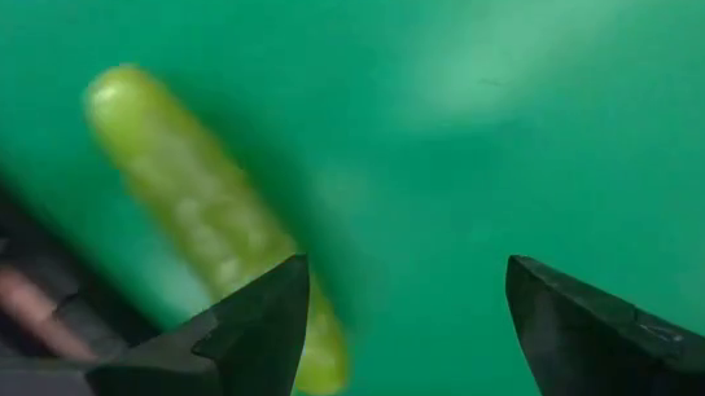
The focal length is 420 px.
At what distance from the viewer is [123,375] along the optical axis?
41 mm

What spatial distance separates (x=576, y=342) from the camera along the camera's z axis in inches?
2.90

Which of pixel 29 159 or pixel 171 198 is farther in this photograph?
pixel 29 159

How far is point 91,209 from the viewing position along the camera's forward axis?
212 millimetres

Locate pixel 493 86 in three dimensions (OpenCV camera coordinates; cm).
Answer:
(6.4, -5.1, 18.8)

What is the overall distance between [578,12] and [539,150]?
62 mm

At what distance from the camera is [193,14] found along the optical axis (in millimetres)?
185

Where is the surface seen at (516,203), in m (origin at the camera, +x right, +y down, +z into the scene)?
(0.081, 0.003, 0.202)

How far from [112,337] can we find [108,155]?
88 millimetres

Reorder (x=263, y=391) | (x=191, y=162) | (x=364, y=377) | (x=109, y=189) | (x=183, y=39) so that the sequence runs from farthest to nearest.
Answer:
(x=364, y=377) > (x=109, y=189) > (x=183, y=39) > (x=191, y=162) > (x=263, y=391)

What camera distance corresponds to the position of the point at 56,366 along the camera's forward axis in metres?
0.037

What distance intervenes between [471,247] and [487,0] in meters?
0.115

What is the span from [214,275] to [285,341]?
0.339 feet

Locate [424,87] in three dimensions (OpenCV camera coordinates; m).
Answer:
(0.033, -0.050, 0.190)

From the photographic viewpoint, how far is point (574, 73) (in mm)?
185

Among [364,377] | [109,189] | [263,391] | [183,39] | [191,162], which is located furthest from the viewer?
[364,377]

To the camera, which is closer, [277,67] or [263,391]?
[263,391]

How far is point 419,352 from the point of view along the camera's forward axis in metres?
0.229

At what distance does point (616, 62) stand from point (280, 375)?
0.192m

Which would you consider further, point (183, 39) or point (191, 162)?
point (183, 39)

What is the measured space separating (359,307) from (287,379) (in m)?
0.137

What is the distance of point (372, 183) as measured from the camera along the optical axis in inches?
7.98

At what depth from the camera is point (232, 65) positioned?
19.0 centimetres
